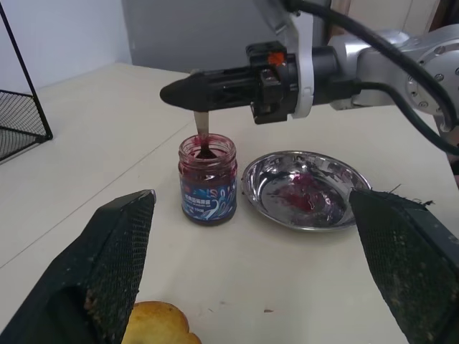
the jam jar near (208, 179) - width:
52 mm.
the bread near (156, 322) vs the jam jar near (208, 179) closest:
The bread.
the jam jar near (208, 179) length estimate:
85 mm.
